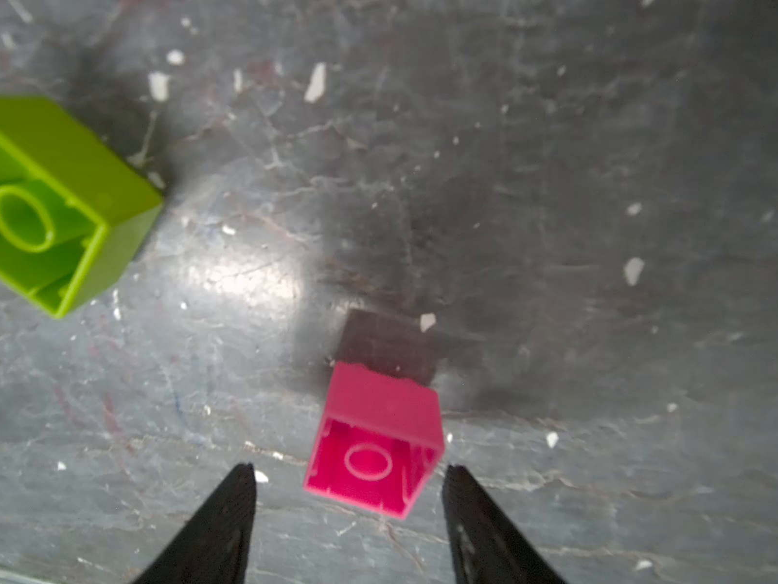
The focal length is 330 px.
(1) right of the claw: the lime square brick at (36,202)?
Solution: Nope
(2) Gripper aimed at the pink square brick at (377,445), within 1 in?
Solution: Yep
